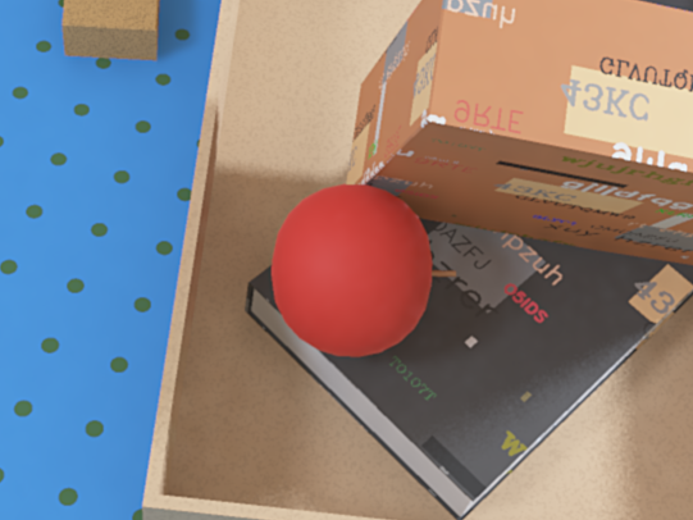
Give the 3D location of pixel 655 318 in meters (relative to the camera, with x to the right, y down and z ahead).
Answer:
(0.143, 0.027, 0.574)

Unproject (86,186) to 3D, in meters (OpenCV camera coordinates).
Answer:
(-0.128, -0.036, 0.606)

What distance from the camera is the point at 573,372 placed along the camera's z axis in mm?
553

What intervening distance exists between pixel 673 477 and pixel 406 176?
0.632 feet

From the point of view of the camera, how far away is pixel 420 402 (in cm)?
53.6

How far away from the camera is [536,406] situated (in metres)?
0.542

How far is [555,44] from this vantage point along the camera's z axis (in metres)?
0.434

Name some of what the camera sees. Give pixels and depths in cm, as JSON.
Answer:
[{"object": "box", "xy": [620, 126], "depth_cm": 43.4}]

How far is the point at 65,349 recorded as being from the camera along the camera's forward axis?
0.560 meters

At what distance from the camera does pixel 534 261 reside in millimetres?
581

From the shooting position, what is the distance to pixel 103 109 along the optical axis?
2.073 ft

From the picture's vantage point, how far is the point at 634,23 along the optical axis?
44.1 centimetres

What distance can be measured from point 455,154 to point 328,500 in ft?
0.560
